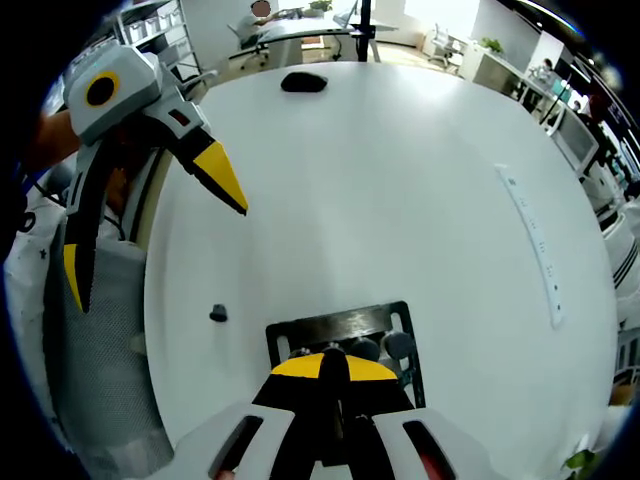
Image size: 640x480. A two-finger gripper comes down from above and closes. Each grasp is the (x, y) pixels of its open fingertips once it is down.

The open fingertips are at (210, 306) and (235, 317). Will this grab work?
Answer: Yes

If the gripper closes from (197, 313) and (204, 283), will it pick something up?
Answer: No

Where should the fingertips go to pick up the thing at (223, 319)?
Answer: [[198, 307], [248, 322]]

